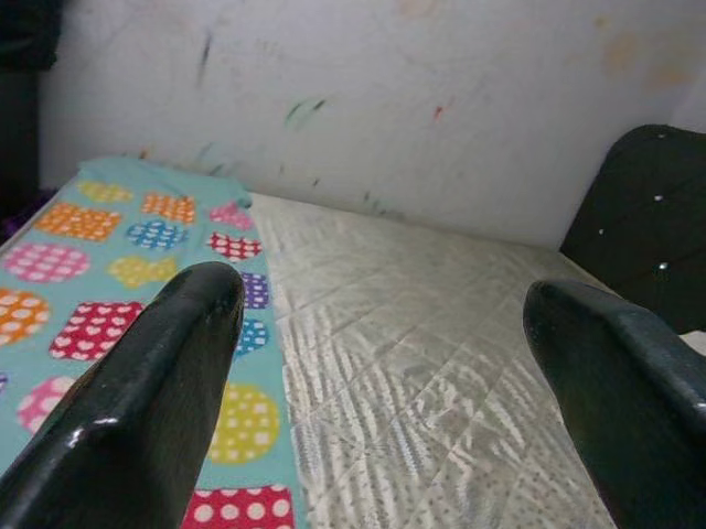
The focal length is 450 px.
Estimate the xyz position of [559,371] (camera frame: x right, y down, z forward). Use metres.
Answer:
(0.039, 0.021, 0.087)

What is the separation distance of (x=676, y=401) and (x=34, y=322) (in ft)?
2.482

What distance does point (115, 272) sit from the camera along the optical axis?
781 mm

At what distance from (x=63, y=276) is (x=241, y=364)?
0.341 m

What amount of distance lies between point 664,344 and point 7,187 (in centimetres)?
135.4

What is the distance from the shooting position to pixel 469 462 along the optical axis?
2.058 feet

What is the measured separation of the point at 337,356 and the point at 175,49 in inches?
37.94

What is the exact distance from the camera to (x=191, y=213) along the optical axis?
1072mm

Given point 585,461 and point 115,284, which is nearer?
point 585,461

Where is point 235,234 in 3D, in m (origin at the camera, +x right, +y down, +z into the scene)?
(-0.292, -0.069, 1.058)

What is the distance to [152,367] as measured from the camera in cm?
6.2

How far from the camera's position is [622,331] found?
70 mm

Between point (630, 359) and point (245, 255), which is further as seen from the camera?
point (245, 255)

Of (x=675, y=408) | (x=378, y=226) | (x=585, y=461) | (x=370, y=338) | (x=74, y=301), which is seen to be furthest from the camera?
(x=378, y=226)

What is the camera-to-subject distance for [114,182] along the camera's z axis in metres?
1.088

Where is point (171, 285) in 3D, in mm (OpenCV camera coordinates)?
(-36, 4, 86)

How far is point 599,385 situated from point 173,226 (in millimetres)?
1029

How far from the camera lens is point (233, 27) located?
120.0 cm

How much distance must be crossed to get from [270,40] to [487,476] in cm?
118.2

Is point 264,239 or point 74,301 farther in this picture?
point 264,239

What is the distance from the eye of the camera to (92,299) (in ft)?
2.307

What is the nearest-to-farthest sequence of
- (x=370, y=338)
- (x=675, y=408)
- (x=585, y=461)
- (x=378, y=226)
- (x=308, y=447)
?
(x=675, y=408), (x=585, y=461), (x=308, y=447), (x=370, y=338), (x=378, y=226)

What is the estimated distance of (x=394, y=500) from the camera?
1.765ft
